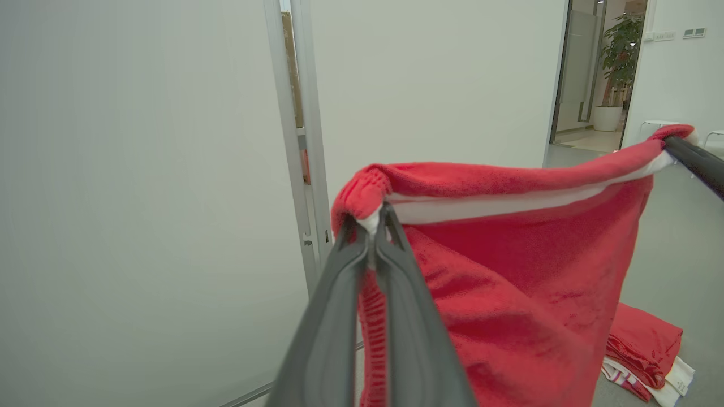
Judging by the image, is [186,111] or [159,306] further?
[159,306]

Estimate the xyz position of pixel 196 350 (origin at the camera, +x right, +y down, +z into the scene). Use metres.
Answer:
(-0.394, 0.376, 0.643)

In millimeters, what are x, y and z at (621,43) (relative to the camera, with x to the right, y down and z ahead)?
(3432, -1983, 3448)

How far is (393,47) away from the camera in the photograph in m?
0.673

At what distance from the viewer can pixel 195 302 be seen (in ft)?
2.021

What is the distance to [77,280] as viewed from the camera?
0.499 meters

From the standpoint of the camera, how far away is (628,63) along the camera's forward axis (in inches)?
134.92

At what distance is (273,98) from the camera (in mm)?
579

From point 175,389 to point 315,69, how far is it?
2.722 feet

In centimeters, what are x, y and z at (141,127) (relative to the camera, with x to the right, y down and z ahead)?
(-39.7, -11.9, 48.6)

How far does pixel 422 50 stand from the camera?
712 millimetres

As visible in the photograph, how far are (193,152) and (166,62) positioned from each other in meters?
0.164

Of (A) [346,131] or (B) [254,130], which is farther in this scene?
(A) [346,131]

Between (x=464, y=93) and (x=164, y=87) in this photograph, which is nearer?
(x=164, y=87)

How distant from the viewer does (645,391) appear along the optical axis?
1.299ft

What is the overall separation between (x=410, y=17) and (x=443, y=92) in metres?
0.214

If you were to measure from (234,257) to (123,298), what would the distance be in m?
0.224

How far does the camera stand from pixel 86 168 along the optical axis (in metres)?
0.463

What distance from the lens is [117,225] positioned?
1.673ft

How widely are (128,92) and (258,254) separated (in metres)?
0.407

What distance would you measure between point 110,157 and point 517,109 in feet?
3.665

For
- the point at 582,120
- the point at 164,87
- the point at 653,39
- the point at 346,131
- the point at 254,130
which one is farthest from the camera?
the point at 582,120

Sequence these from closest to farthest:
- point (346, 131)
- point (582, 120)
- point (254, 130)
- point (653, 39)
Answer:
point (254, 130) → point (346, 131) → point (653, 39) → point (582, 120)
